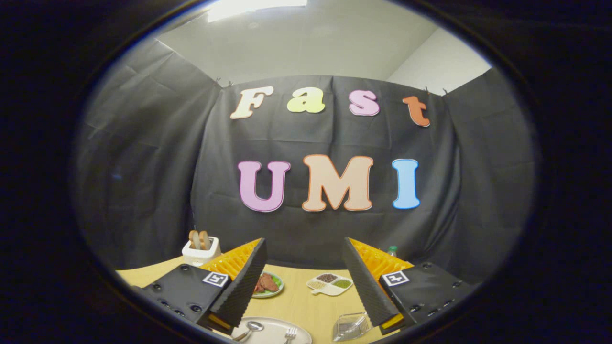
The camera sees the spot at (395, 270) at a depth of 7.5 cm.
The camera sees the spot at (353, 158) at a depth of 81.6 cm.
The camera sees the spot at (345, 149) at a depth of 83.2 cm.
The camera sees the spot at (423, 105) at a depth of 77.4 cm.
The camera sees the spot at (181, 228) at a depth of 72.7 cm.
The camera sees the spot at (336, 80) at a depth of 92.1 cm.
